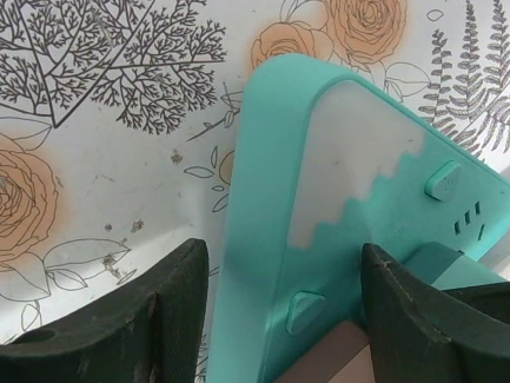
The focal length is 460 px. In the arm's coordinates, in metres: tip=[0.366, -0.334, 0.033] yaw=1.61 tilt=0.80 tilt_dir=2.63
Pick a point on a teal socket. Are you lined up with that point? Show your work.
Teal socket: at (305, 180)
Spot straight below the gripper: (280, 251)
Error right in the image ≈ -0.005 m (measured in the arm's xy plane; from this camera angle, the point appears right of the landing spot)
Error up in the image ≈ 0.027 m
Image right, in the arm's axes = (cos(yaw), sin(yaw)) = (cos(1.61), sin(1.61)) = (-0.039, 0.999)
Image up, in the arm's axes = (-sin(yaw), cos(yaw)) = (-0.999, -0.039)
Move = error right × image right + error up × image up = -0.005 × (-0.039, 0.999) + 0.027 × (-0.999, -0.039) = (-0.027, -0.006) m
Goal = tip + move = (0.366, -0.334) + (-0.027, -0.006) = (0.339, -0.340) m
Distance to move = √((-0.027)² + (-0.006)²) = 0.028 m
Lined up (within 0.02 m)? 0.028 ≥ 0.02, so no
